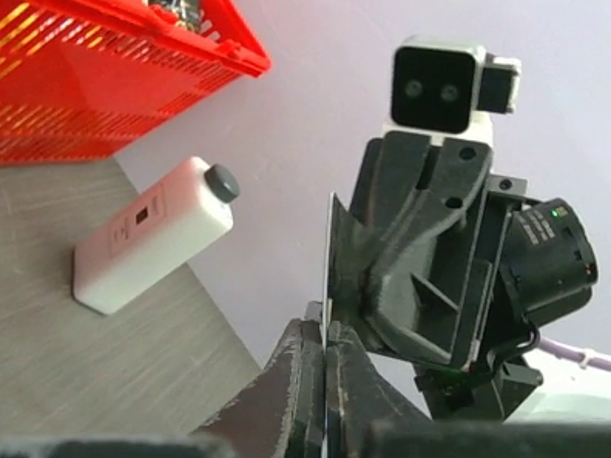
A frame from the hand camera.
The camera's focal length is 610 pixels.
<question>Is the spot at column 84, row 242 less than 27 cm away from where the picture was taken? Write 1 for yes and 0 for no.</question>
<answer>0</answer>
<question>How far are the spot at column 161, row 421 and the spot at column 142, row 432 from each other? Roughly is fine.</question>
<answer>3 cm</answer>
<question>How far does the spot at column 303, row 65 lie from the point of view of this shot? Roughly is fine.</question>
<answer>76 cm</answer>
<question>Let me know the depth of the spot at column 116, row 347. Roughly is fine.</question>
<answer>58 cm</answer>
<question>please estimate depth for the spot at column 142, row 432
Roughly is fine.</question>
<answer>54 cm</answer>
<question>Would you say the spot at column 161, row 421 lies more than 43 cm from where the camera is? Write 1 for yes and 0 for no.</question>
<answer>1</answer>
